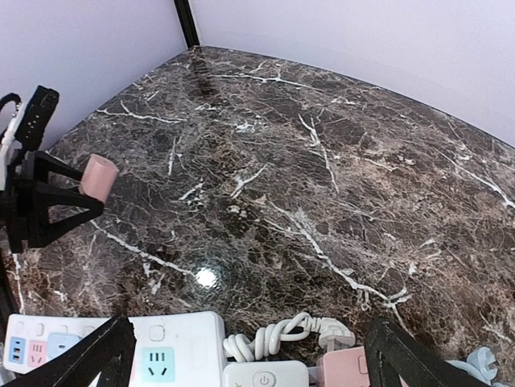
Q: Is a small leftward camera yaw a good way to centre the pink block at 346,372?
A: no
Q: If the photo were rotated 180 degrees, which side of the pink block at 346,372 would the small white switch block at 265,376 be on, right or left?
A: right
